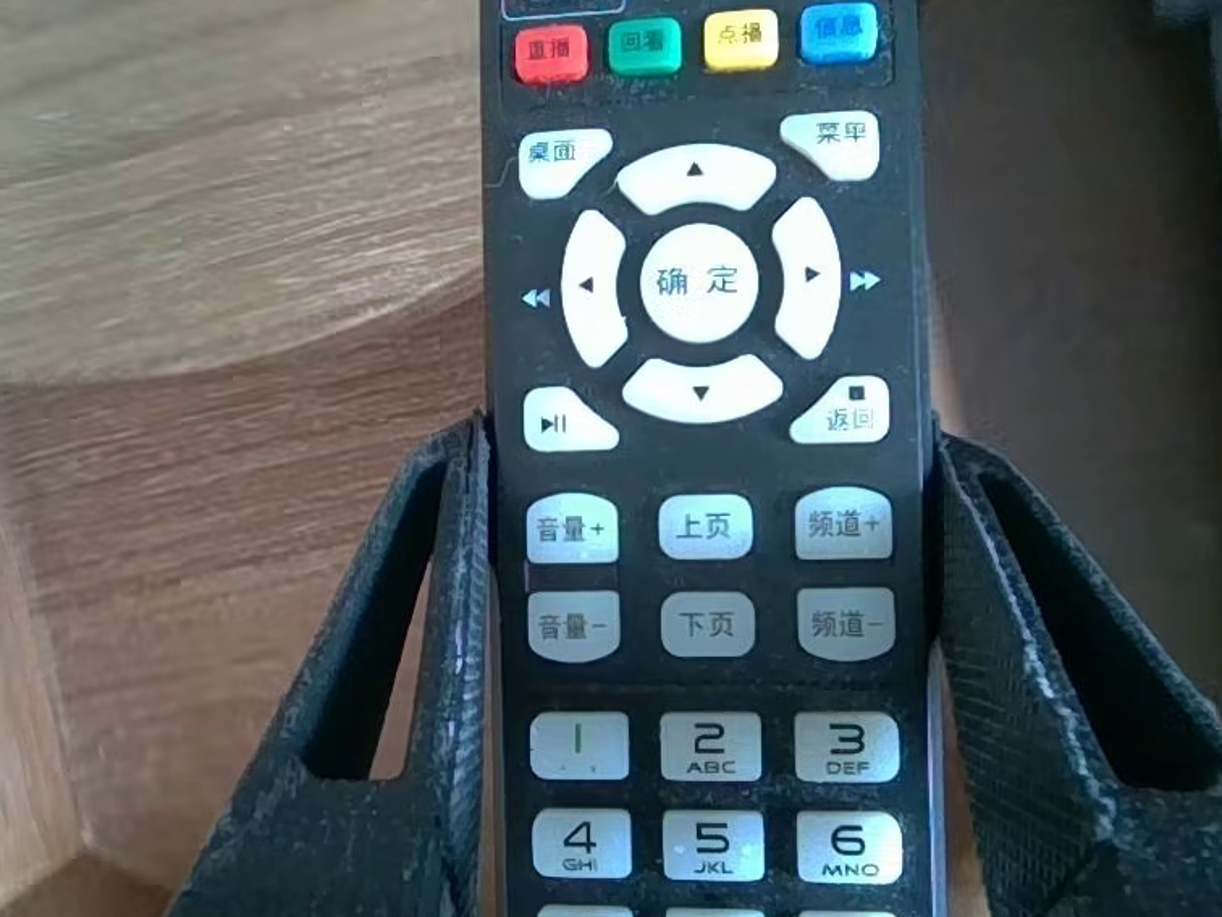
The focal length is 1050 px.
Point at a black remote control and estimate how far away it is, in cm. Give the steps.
Position in the image: (700, 282)
Edge pixels: (497, 487), (923, 479)
Size in the image = sqrt((923 - 497)**2 + (487 - 479)**2) = 426 px
Physical size ~ 4.1 cm
Depth = focal length * physical size / size in the image = 1050 * 4.1 / 426 = 10.1 cm
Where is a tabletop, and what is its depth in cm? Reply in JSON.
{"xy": [13, 128], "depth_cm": 21.8}
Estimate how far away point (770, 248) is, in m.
0.102
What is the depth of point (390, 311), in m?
0.210
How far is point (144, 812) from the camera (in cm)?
31.4
